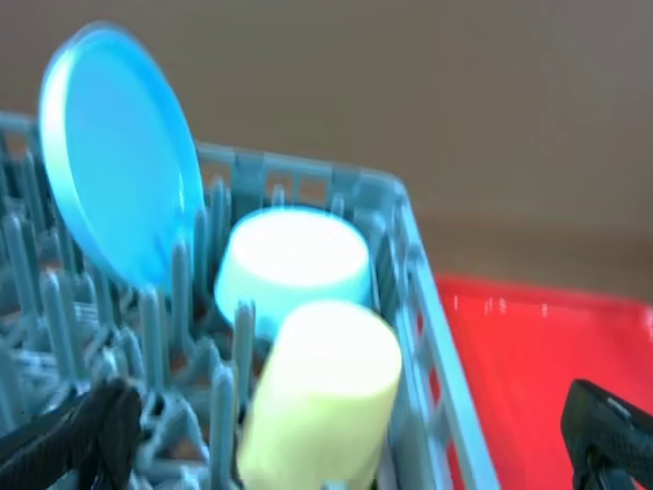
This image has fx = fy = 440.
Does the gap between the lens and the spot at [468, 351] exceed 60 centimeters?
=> no
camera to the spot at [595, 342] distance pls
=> The spot at [595, 342] appears at a camera distance of 40.4 centimeters.
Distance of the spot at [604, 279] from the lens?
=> The camera sees the spot at [604, 279] at a depth of 51.3 centimeters.
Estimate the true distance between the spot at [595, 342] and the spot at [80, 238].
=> The estimated distance from the spot at [80, 238] to the spot at [595, 342] is 43.1 centimeters.
